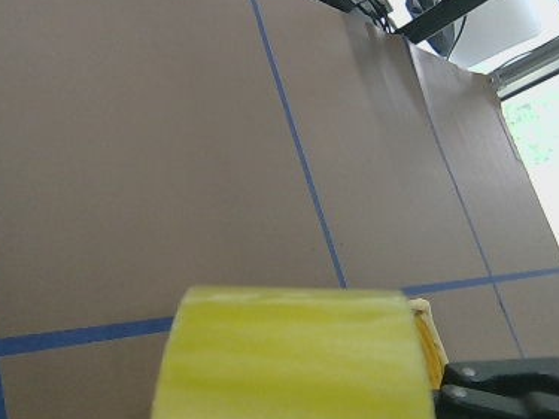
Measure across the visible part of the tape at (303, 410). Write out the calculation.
Physical size ≈ 6.2 cm
Edges: (152, 408), (434, 408)
Size in pixels = 434 − 152 = 282 px
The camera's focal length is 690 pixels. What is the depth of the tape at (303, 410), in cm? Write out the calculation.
Distance from the camera = focal length × physical size ÷ size in pixels = 690 × 6.2 ÷ 282 = 15.2 cm
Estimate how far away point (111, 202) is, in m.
0.500
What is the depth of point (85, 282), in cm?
45.4
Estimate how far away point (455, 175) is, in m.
1.053
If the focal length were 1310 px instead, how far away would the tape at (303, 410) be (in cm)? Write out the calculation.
Distance from the camera = focal length × physical size ÷ size in pixels = 1310 × 6.2 ÷ 282 = 28.8 cm
